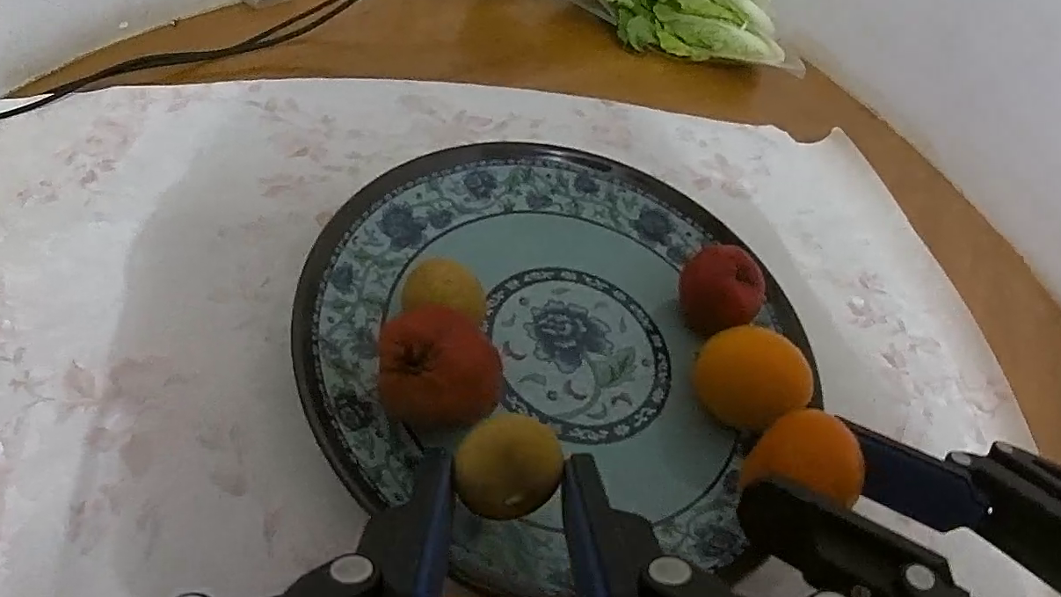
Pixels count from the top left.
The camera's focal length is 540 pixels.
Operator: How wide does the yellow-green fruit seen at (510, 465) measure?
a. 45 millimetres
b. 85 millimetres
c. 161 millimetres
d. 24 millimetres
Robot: d
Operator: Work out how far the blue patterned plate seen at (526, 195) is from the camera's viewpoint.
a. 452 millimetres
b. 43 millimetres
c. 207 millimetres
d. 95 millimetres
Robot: c
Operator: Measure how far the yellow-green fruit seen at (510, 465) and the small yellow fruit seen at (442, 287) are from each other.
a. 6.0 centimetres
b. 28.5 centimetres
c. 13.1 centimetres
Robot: a
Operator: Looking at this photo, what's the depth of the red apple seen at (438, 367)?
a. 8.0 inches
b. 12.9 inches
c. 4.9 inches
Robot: c
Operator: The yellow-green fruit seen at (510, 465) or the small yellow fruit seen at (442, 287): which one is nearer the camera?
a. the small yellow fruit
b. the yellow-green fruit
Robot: b
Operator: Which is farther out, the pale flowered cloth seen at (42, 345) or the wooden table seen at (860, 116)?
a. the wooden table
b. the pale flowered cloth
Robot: a
